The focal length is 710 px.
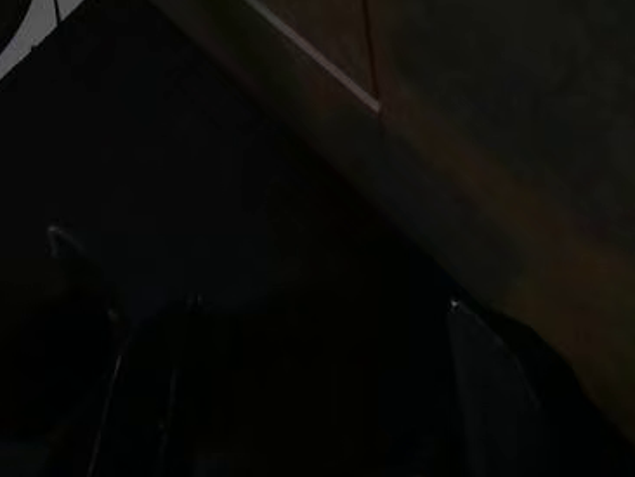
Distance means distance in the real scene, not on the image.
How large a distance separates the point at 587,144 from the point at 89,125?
64.8cm

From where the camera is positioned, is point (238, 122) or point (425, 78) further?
point (238, 122)

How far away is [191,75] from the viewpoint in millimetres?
755

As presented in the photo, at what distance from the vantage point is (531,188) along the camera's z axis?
0.303m

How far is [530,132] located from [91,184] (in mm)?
595

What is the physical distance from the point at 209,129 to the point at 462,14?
1.772ft

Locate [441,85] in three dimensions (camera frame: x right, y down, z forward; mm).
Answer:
(50, -63, 289)

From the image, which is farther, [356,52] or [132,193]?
[132,193]

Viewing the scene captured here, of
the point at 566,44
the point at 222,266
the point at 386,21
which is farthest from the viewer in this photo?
the point at 222,266

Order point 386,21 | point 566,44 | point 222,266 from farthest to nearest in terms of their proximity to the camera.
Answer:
point 222,266, point 386,21, point 566,44

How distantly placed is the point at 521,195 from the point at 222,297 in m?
0.427

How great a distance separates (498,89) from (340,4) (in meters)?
0.089

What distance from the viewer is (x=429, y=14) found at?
244 mm

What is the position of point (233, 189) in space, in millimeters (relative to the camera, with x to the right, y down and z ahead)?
(-88, -51, 718)

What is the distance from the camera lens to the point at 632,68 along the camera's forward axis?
0.591 ft

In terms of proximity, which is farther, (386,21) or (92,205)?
(92,205)

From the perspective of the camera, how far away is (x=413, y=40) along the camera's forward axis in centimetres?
27.2

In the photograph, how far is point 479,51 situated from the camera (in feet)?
0.778

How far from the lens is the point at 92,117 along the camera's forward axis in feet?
2.531

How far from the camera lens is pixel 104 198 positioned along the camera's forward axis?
0.747 m

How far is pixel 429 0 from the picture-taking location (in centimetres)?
23.5

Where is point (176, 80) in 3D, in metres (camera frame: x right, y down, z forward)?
(-0.157, -0.175, 0.758)

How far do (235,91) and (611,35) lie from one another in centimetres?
59.6
